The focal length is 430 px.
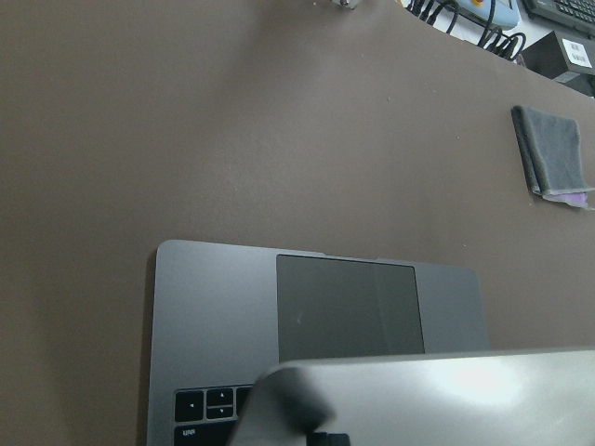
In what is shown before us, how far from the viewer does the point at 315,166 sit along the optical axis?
1.206 feet

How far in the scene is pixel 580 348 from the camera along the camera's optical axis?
6.74 inches

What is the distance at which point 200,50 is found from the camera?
340 millimetres

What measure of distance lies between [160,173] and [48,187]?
68 mm

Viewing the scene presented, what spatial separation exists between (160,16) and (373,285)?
0.881 ft

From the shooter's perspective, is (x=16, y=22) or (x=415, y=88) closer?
(x=16, y=22)

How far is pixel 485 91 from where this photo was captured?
0.532 m

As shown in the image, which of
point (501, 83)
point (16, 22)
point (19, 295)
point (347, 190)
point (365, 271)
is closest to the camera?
point (19, 295)

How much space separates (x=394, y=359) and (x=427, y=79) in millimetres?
410

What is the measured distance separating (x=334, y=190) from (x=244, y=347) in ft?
0.507

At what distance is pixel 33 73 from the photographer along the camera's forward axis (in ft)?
0.896

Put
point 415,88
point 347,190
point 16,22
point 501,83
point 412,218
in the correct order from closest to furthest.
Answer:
point 16,22
point 347,190
point 412,218
point 415,88
point 501,83

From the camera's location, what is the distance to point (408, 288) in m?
0.373

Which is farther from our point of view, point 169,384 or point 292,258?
point 292,258

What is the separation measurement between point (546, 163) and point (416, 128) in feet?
0.675

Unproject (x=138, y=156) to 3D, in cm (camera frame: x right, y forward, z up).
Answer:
(-10.8, 29.3, 4.7)

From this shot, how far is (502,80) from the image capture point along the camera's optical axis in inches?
22.03

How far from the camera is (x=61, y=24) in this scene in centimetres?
29.0

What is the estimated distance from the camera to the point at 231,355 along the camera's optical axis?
0.925 ft

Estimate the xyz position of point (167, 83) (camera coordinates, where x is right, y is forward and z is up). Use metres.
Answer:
(-0.096, 0.319, 0.105)

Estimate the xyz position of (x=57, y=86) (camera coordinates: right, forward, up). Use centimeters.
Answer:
(-15.5, 27.8, 9.0)

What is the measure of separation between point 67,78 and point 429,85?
358 millimetres

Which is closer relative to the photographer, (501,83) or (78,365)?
(78,365)
